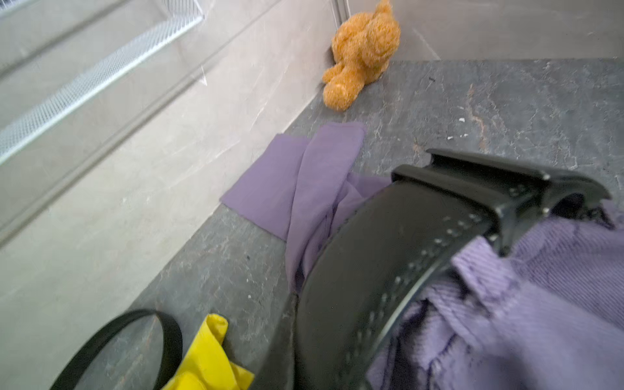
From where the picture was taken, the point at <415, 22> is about 21.9 in away.
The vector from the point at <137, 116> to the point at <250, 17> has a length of 11.7 in.
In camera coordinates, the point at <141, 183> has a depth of 16.2 in.
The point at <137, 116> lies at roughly 15.0 in from the camera.
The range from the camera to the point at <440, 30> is 21.1 in.
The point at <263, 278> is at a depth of 14.2 in.
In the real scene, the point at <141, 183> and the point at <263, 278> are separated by 11.3 in, point to point.
